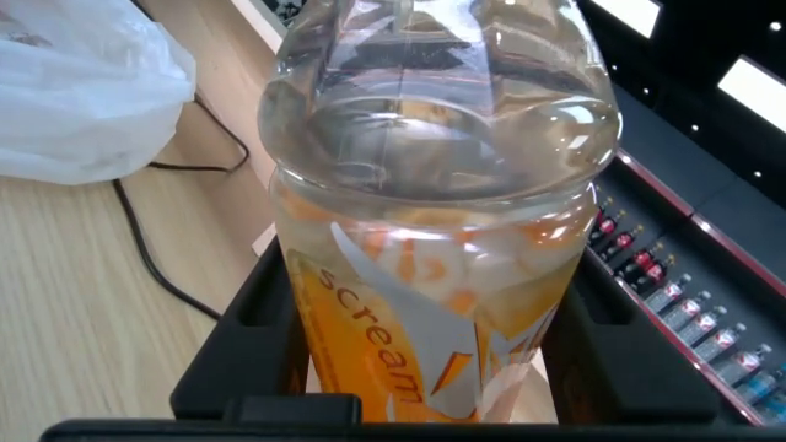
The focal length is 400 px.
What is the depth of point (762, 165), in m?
1.45
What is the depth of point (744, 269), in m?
1.39
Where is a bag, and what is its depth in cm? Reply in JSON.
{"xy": [96, 69], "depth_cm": 31.1}
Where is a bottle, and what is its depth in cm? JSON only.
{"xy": [685, 311], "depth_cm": 148.6}
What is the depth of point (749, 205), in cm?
147.3
